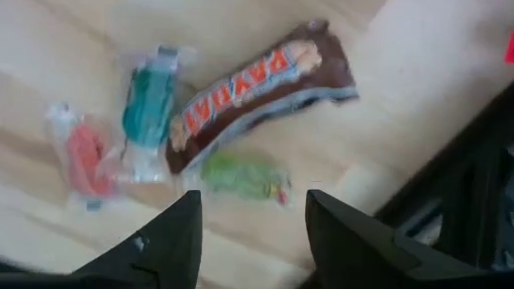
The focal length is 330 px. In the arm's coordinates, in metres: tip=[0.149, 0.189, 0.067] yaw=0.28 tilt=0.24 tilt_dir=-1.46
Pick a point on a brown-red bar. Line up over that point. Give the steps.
Brown-red bar: at (258, 92)
Where the gripper would land: (259, 109)
Error right in the picture ≈ -0.002 m
Error up in the picture ≈ 0.020 m
Picture right, in the arm's axes = (cos(yaw), sin(yaw)) = (cos(0.28), sin(0.28)) = (0.961, 0.276)
Picture up, in the arm's axes = (-sin(yaw), cos(yaw)) = (-0.276, 0.961)
Move = error right × picture right + error up × picture up = -0.002 × (0.961, 0.276) + 0.020 × (-0.276, 0.961) = (-0.007, 0.019) m
New position = tip + move = (0.149, 0.189) + (-0.007, 0.019) = (0.142, 0.208) m
Length of the move = √((-0.007)² + 0.019²) = 0.02025 m
Already lined up (within 0.02 m)? 0.02025 ≥ 0.02, so no
